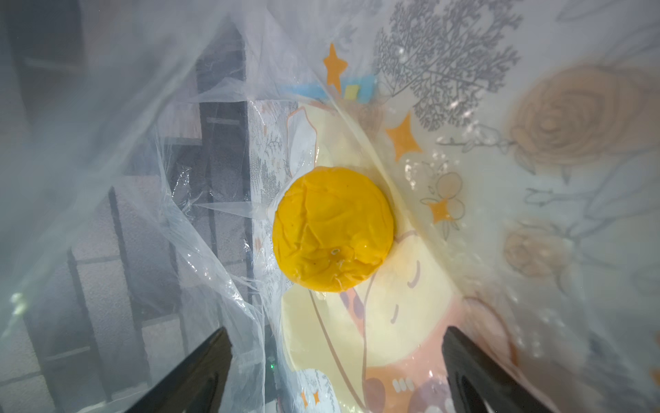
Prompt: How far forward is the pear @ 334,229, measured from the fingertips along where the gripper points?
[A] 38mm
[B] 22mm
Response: [A] 38mm

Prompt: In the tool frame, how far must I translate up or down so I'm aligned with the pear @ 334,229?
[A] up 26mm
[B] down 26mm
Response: [A] up 26mm

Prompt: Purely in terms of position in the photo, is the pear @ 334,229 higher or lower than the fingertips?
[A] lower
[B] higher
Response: [B] higher

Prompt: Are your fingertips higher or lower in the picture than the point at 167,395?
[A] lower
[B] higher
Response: [B] higher

